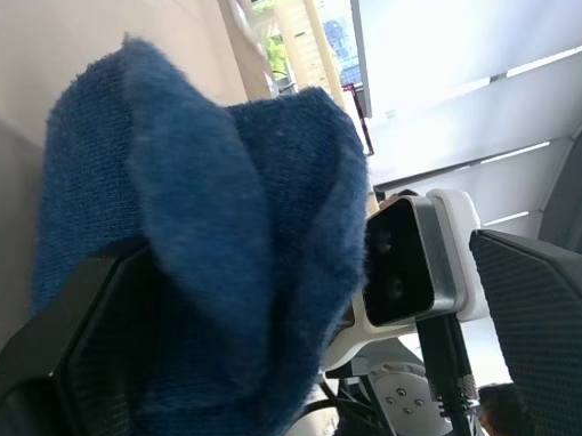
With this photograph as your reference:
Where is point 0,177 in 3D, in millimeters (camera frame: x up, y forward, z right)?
(11, 117, -78)

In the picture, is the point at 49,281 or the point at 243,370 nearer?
the point at 243,370

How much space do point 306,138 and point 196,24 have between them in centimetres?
32.1

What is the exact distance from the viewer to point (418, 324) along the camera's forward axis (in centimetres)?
16.0

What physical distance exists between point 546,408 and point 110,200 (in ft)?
0.310

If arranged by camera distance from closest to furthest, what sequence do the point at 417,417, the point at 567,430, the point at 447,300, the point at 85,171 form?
the point at 567,430 < the point at 85,171 < the point at 447,300 < the point at 417,417

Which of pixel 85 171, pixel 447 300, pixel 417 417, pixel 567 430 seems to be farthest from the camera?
pixel 417 417

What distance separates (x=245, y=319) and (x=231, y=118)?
1.68 inches

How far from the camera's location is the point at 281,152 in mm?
95

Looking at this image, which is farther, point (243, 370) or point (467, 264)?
point (467, 264)

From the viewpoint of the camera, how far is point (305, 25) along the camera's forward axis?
506 mm

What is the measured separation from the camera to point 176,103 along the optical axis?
8.4 cm

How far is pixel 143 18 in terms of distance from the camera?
0.256 m

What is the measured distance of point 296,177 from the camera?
93mm

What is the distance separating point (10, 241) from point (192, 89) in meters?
0.066

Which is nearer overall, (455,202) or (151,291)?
(151,291)

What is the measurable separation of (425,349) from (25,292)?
5.03 inches

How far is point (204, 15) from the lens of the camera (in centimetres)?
40.9

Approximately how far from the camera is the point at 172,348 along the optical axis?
86 mm

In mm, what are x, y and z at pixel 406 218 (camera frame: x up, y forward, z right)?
(0, 156, 41)

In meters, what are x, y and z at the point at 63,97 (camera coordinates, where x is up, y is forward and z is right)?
(0.029, 0.105, -0.055)

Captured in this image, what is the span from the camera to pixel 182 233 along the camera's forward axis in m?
0.078

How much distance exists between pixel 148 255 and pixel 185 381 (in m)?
0.026
